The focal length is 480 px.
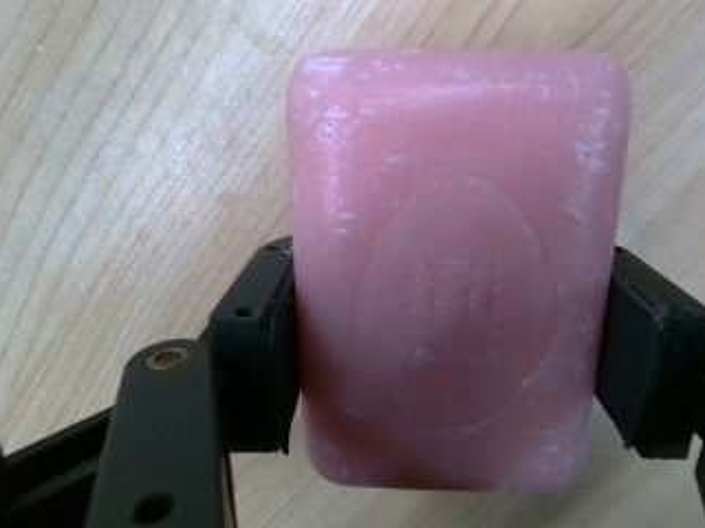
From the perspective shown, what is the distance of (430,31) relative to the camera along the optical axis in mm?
96

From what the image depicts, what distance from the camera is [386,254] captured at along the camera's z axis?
6.7cm

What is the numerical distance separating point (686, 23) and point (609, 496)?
118mm

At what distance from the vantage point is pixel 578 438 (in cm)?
7.5

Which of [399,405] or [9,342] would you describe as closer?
[399,405]

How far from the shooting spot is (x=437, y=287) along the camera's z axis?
68 millimetres

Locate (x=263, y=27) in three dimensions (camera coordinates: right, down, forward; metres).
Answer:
(-0.018, -0.048, 0.098)

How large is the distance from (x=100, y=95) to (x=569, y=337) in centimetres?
10.4

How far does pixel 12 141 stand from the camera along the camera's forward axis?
0.110 m

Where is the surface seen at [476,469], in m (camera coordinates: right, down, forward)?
(0.020, 0.034, 0.077)

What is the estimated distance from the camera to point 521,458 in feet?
0.248

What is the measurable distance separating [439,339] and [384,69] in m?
0.039

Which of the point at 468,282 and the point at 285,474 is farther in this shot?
the point at 285,474

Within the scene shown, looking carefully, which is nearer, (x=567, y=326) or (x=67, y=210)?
(x=567, y=326)

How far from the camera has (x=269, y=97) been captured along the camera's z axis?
0.335ft

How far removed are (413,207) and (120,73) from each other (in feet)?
0.249

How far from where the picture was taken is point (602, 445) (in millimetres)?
121

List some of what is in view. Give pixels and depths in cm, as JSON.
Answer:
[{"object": "table", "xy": [56, 166], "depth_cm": 11.1}]
